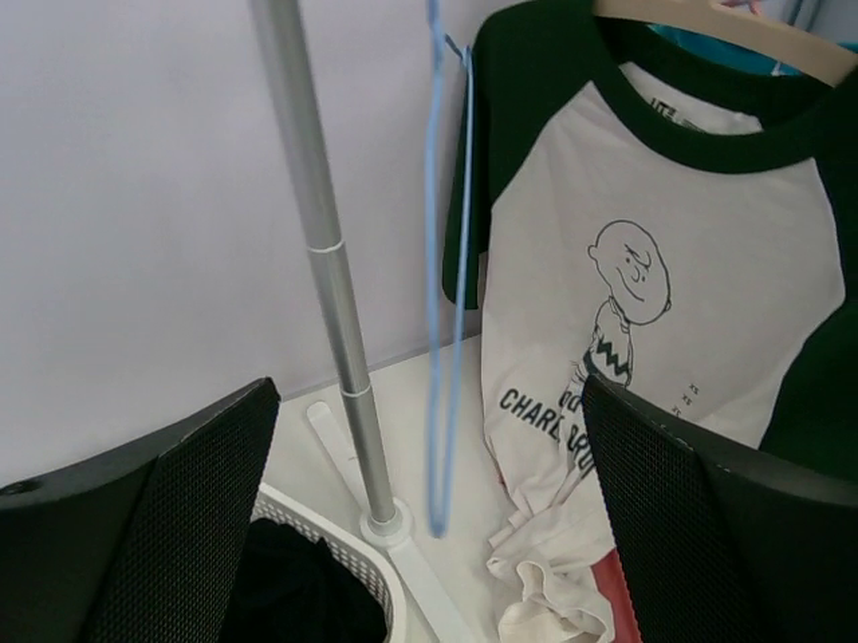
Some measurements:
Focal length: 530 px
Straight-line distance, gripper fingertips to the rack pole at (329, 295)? 17.6cm
